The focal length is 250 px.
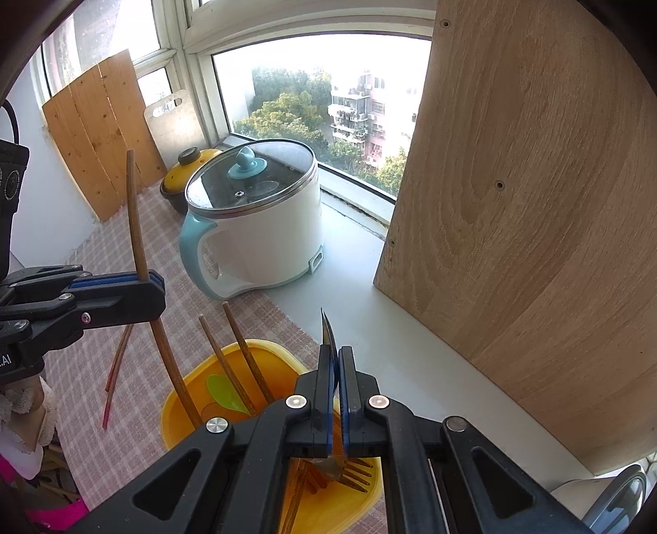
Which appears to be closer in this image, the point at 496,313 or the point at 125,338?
the point at 496,313

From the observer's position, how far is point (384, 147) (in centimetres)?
35.2

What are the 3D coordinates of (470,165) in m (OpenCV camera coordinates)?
(0.116, -0.099, 0.169)

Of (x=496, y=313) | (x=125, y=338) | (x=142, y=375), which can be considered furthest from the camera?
(x=125, y=338)

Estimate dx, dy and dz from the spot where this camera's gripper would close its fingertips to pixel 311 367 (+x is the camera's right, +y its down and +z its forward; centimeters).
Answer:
(-2.3, 6.0, 16.0)

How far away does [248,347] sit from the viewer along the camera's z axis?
16.3 cm

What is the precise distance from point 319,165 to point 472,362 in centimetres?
45.7

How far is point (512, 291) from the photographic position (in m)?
0.195

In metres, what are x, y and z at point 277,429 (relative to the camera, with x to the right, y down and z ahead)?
(-0.016, 0.042, 0.064)

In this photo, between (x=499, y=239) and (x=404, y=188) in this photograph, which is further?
(x=404, y=188)

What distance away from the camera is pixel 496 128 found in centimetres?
13.2

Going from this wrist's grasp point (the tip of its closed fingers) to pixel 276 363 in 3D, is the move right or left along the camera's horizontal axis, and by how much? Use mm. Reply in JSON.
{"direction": "left", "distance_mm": 39}

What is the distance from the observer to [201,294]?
352mm

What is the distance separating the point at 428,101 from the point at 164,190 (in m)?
0.489

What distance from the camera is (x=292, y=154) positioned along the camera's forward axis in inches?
11.29

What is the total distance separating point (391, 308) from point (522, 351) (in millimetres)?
181

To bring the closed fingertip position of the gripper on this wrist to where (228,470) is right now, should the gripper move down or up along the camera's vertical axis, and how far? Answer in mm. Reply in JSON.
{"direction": "down", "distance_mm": 19}

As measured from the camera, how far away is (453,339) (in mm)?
286

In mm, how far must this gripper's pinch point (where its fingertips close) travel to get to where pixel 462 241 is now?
170

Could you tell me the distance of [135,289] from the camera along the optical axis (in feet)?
0.279

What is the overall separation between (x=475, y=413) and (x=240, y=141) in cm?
80.0

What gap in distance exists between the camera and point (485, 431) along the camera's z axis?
0.230 m

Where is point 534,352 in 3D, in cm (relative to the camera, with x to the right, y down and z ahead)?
(21.8, 7.1, 19.8)

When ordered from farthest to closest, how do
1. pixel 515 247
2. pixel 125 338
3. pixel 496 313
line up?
pixel 125 338
pixel 496 313
pixel 515 247

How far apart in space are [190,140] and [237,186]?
559 mm

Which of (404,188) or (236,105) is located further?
(236,105)

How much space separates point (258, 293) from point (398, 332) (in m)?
0.197
